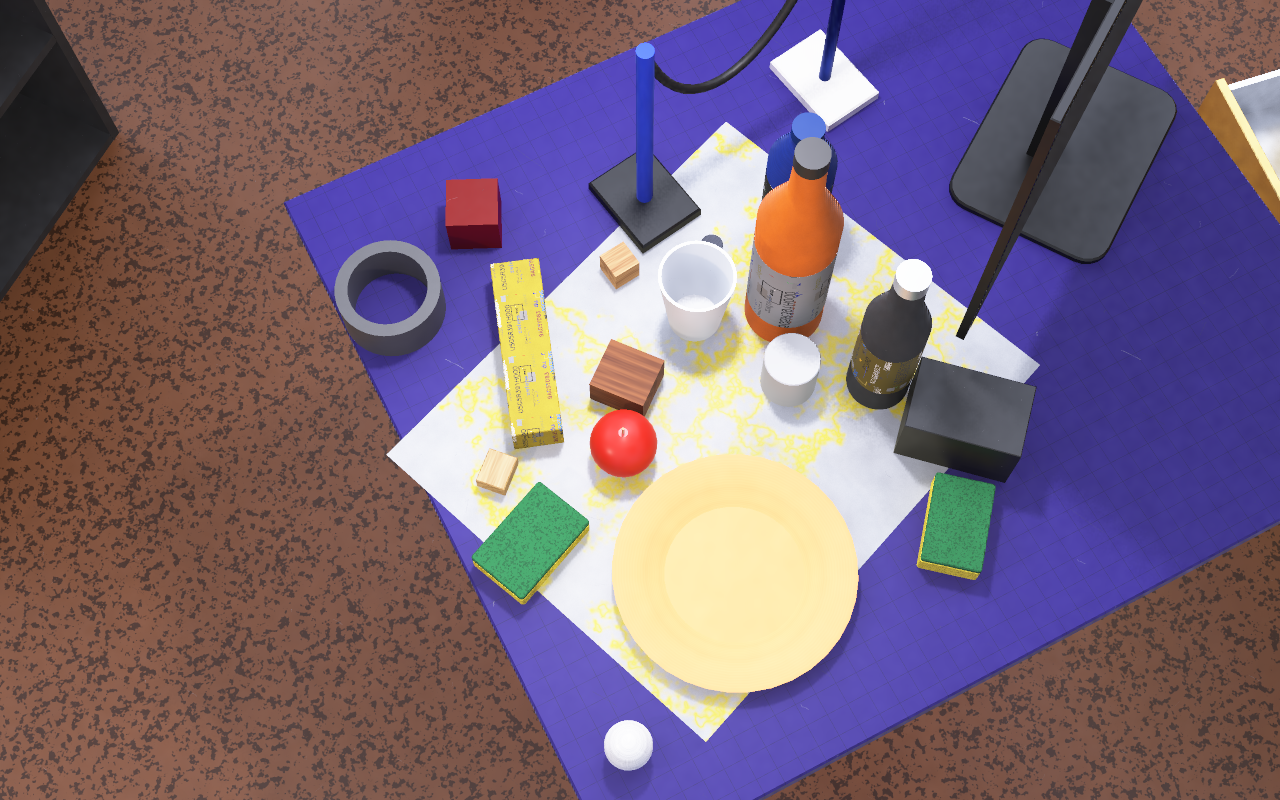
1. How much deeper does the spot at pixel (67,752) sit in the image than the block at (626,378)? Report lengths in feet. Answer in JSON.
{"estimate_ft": 2.3}
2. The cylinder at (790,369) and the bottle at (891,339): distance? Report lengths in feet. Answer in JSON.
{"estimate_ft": 0.4}
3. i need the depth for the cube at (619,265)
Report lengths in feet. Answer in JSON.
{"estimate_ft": 5.3}
